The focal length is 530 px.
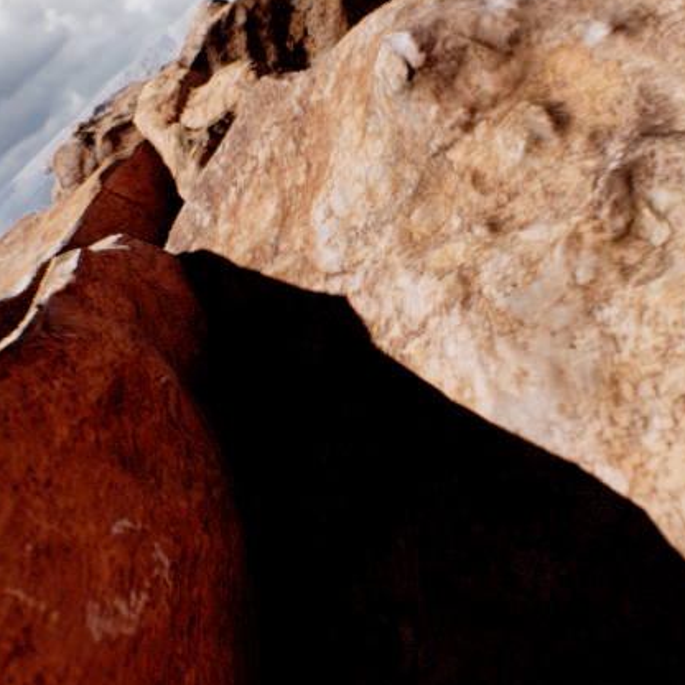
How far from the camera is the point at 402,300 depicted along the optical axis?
14.1 metres

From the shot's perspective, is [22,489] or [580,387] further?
[580,387]

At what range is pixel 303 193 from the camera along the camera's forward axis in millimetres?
19105

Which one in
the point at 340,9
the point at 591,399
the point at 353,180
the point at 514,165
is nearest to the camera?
the point at 591,399

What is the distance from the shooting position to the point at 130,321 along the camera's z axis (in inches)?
602

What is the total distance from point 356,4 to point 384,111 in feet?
102

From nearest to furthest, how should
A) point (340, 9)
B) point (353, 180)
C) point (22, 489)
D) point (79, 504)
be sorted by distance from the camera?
point (22, 489) → point (79, 504) → point (353, 180) → point (340, 9)

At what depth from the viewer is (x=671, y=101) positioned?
1059cm

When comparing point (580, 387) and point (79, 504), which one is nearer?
point (79, 504)

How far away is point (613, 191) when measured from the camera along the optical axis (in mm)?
10390

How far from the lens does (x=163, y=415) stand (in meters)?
13.3

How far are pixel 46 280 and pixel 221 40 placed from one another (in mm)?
35194

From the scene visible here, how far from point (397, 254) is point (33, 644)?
38.8ft

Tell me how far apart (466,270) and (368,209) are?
17.0 feet

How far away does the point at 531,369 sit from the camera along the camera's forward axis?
10.6 meters

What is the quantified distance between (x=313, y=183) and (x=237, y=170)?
4.76 m

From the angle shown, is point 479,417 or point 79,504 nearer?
point 79,504

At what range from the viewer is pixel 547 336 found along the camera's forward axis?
10581 millimetres

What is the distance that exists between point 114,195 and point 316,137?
1821 centimetres

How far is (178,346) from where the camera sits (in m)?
18.8

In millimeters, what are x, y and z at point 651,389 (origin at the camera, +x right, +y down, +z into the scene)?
(5116, 706, 8955)

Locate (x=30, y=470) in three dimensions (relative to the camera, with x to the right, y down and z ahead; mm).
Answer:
(-4624, 1819, 8110)

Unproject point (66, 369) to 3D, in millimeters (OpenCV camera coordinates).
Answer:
(-5351, 452, 10350)
